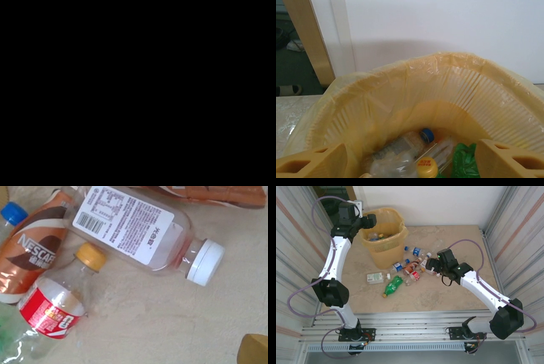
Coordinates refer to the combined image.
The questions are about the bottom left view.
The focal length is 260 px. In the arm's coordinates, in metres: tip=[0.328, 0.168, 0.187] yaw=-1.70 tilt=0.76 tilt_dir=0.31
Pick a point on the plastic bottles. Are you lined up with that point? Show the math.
Plastic bottles: at (124, 223)
Spot straight below the gripper: (177, 321)
Error right in the image ≈ -0.039 m
Error up in the image ≈ 0.093 m
Image right, in the arm's axes = (cos(yaw), sin(yaw)) = (cos(-1.70), sin(-1.70)) = (-0.129, -0.992)
Image up, in the arm's axes = (-sin(yaw), cos(yaw)) = (0.992, -0.129)
Move = error right * image right + error up * image up = -0.039 * (-0.129, -0.992) + 0.093 * (0.992, -0.129) = (0.097, 0.027) m
Target = tip + move = (0.328, 0.168) + (0.097, 0.027) = (0.425, 0.195) m
Distance to move = sqrt(0.097^2 + 0.027^2) = 0.101 m
Lined up (within 0.02 m)? 0.101 >= 0.02, so no
